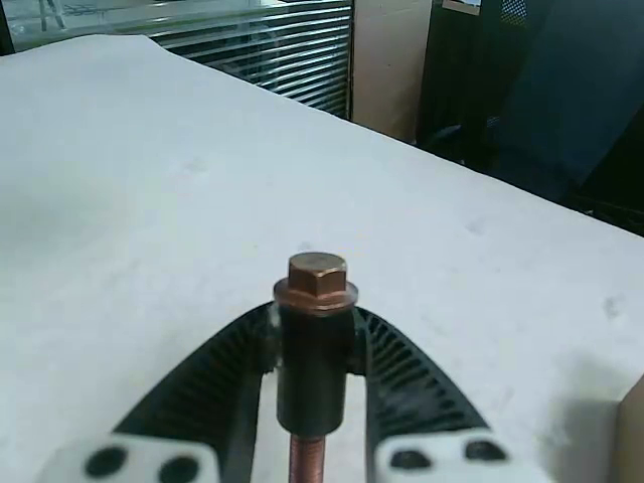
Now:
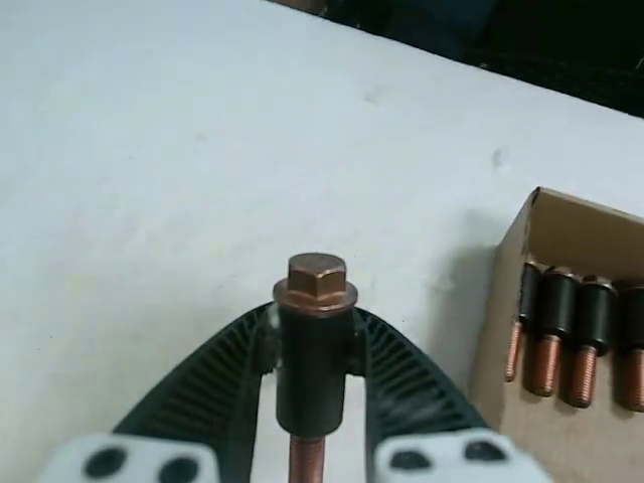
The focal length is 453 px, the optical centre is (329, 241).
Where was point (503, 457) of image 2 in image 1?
on the gripper
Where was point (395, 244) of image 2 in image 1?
[502, 381]
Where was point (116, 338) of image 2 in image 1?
hidden
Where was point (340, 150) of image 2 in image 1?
[445, 274]
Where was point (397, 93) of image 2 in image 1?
[504, 227]
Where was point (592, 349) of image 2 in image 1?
out of view
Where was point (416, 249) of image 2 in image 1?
[525, 391]
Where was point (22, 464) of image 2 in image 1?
out of view
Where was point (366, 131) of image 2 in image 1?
[472, 259]
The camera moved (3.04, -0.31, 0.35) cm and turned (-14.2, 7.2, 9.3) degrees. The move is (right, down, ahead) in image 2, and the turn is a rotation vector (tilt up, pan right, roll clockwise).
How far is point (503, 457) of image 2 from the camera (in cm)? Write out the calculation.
Match in image 1: it moves with the camera, so can't triangulate
Depth by eye ≈ 7.6 cm
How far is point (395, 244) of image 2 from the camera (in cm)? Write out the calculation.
Match in image 1: (502, 381)
Lens distortion: small
With the camera's turn undone = (502, 381) rotated by (14.2, -7.2, -9.3) degrees = (444, 239)
Disparity in x = 444 − 395 = 49 px
Pixels from centre = 444 − 329 = 115 px
Depth = (focal length × move right − pixels from centre × move ahead) / disparity = (453 × 3.04 − 115 × 0.35) / 49 = (1377.12 − 40.25) / 49 = 1336.87 / 49 = 27.3 cm
